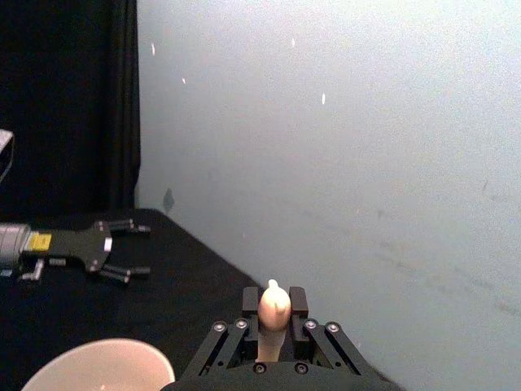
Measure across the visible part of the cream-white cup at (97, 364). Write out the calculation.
Physical span ≈ 11.7 cm
Endpoints: (46, 364), (170, 364)
Span in the image = 170 - 46 = 124 px
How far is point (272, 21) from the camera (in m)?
0.548
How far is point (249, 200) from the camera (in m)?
0.639
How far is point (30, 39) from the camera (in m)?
0.815
